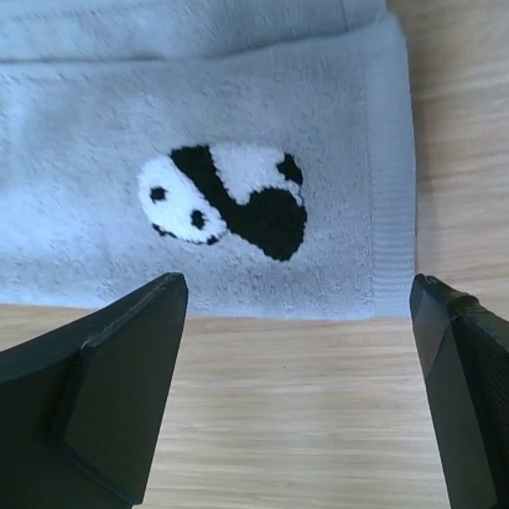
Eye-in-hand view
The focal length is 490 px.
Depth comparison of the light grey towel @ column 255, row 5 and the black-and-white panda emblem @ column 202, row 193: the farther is the black-and-white panda emblem.
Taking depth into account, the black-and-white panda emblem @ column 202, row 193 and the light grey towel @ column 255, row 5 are 70 millimeters apart.
